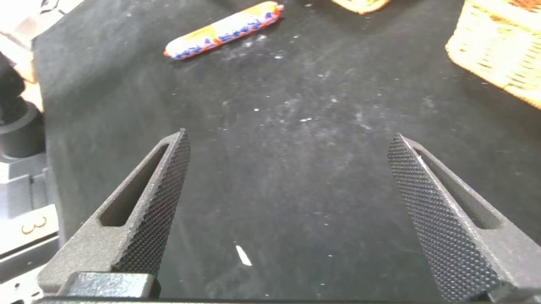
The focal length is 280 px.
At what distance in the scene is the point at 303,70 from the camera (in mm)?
319

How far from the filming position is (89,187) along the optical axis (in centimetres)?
35.9

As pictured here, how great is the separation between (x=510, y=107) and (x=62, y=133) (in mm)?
567

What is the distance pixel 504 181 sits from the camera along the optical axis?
207 mm

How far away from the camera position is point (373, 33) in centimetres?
30.7

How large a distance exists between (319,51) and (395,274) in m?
0.246

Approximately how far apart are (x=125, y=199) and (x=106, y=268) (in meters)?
0.029

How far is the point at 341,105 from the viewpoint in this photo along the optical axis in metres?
0.283

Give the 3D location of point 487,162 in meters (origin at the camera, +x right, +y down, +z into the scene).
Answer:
(0.174, 0.006, 0.216)

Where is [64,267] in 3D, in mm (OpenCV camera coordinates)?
(-56, 31, 75)

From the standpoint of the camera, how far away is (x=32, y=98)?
0.531 meters

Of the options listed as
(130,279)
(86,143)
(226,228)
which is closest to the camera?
(130,279)

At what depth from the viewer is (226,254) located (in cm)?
25.9

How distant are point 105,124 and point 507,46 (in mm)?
467

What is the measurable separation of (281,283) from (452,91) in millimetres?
230

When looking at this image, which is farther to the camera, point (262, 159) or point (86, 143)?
point (86, 143)

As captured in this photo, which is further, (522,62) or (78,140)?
(78,140)

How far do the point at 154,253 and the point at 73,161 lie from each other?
38.0 centimetres

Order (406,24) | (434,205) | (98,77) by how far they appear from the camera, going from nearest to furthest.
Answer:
1. (434,205)
2. (406,24)
3. (98,77)

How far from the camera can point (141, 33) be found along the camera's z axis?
472mm

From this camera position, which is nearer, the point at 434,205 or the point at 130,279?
the point at 130,279

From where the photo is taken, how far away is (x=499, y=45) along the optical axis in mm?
214

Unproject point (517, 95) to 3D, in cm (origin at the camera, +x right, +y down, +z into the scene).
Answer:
(20.8, -5.0, 22.7)
